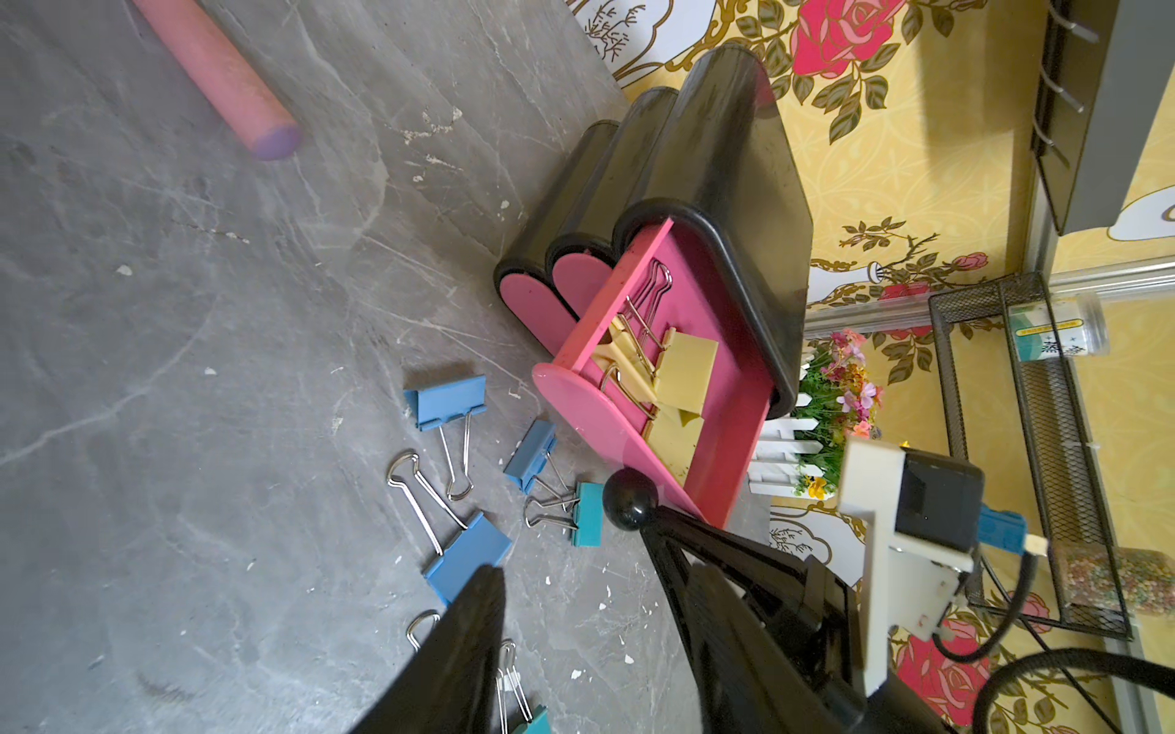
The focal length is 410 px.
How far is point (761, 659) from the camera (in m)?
0.07
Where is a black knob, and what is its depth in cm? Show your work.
Pixel: (630, 490)
Edges: (603, 490), (654, 508)
Size in the image = √((654 − 603)² + (508 − 490)²) = 54 px
Actual size ≈ 2.8 cm
Distance from the camera = focal length × actual size ÷ size in the image = 410 × 2.8 ÷ 54 = 21.3 cm
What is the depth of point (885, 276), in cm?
74.1
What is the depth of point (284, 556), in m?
0.21
